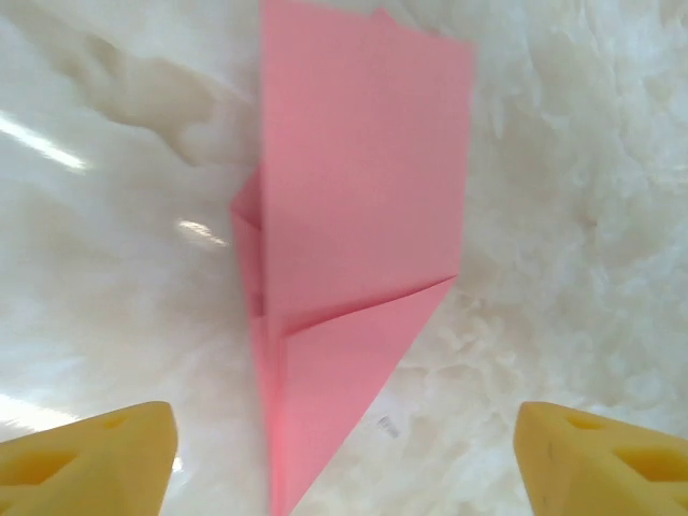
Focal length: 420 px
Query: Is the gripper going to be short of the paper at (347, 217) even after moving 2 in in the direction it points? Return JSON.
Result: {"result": true}
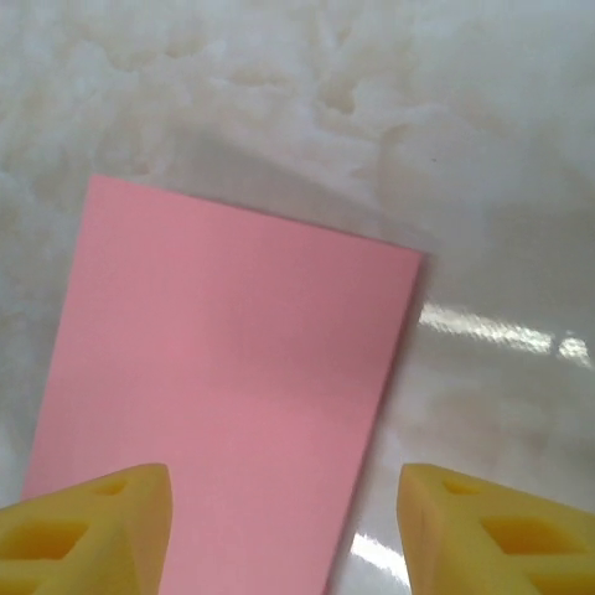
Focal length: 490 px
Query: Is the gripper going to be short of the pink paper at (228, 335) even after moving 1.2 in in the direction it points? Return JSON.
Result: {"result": true}
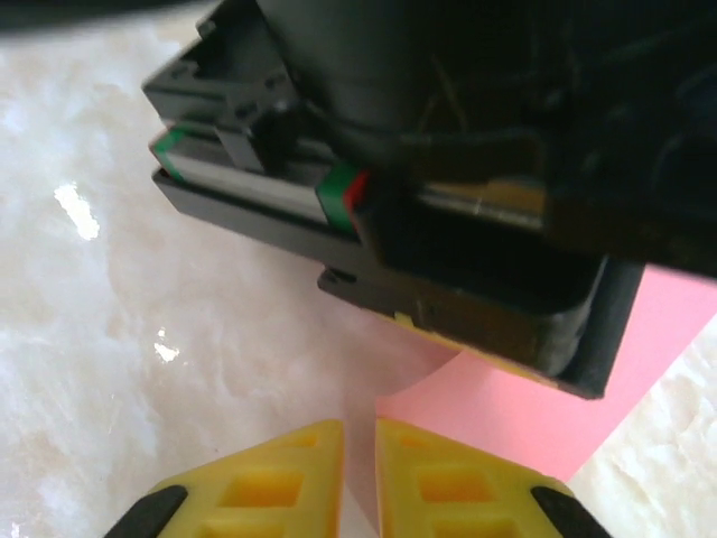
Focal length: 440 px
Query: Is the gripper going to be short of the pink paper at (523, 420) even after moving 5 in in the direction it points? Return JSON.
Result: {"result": false}
